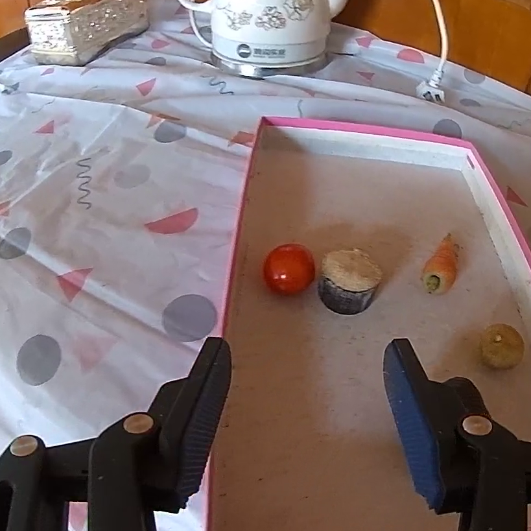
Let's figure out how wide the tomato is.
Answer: The tomato is roughly 2.9 cm across.
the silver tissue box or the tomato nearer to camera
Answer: Comparing the silver tissue box with the tomato, the nearer to the camera is the tomato.
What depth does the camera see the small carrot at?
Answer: The camera is separated from the small carrot by 22.9 cm.
